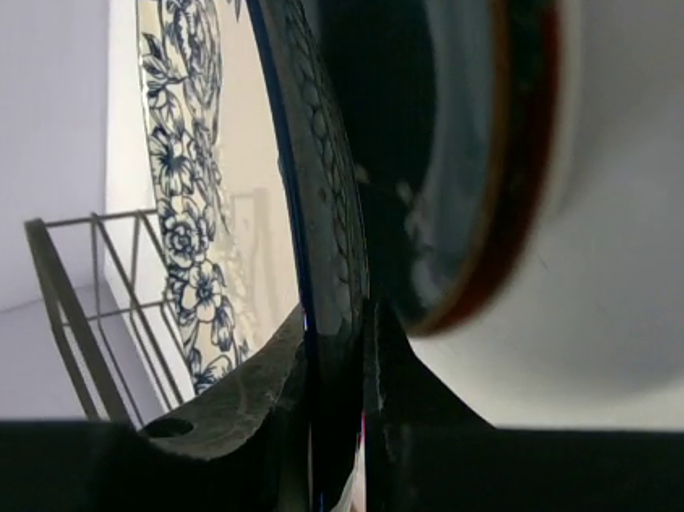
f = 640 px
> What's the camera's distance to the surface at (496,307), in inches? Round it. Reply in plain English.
From where the picture was taken, the surface at (496,307) is about 9 in away.
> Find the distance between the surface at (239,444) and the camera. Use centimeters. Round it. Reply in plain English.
The distance between the lens and the surface at (239,444) is 6 cm.
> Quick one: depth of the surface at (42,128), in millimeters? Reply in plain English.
The surface at (42,128) is at a depth of 619 mm.
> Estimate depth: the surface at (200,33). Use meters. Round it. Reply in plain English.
In this image, the depth of the surface at (200,33) is roughly 0.21 m.
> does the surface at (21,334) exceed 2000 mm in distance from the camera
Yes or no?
no
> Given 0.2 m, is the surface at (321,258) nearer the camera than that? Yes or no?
yes
